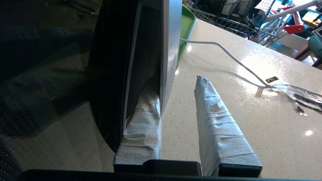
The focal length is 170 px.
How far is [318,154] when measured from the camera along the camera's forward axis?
0.35m

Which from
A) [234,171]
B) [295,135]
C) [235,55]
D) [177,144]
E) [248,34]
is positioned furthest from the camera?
[248,34]

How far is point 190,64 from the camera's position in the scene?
0.42 meters

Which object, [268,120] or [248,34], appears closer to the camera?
[268,120]

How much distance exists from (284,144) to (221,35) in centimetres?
37.7

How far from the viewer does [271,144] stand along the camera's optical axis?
33.4cm

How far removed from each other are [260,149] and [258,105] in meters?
0.12

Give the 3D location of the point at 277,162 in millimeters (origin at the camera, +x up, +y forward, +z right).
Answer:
(-138, 309, 222)

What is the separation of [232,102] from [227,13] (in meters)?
0.70

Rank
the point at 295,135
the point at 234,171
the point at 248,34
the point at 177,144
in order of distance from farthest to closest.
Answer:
the point at 248,34
the point at 295,135
the point at 177,144
the point at 234,171

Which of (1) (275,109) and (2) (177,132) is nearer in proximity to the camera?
(2) (177,132)

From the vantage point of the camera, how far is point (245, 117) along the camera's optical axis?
14.24 inches

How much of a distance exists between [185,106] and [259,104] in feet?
0.67

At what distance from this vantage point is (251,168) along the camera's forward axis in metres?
0.07

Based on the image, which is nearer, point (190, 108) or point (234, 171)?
point (234, 171)

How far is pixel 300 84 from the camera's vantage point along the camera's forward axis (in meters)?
0.50

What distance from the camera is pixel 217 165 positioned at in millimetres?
68

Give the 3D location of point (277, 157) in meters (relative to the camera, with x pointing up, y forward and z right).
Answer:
(-0.131, 0.317, 0.227)

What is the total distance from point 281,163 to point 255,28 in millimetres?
853

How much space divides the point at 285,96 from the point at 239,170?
494 mm

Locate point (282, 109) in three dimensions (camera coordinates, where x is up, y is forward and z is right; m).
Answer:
(-0.049, 0.411, 0.307)

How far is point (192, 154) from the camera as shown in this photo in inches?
10.55

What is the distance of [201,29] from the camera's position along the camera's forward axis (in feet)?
1.82
